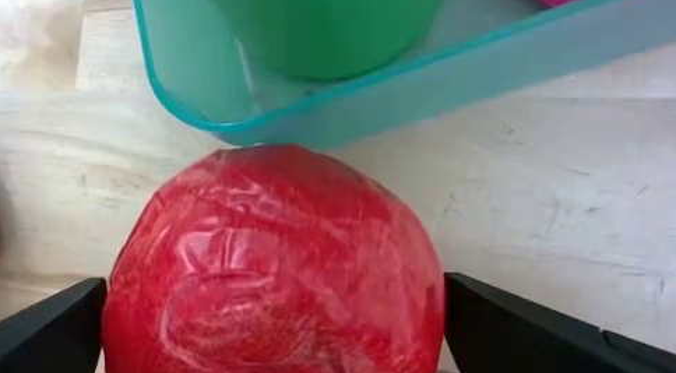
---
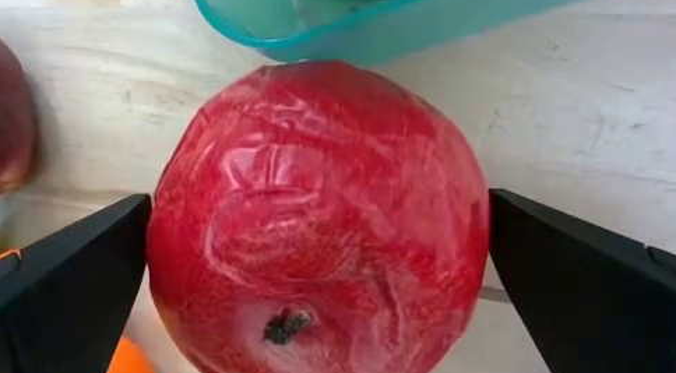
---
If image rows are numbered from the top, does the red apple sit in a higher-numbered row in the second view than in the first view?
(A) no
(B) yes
A
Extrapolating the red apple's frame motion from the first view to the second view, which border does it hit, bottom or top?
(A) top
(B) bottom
A
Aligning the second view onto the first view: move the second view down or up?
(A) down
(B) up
A
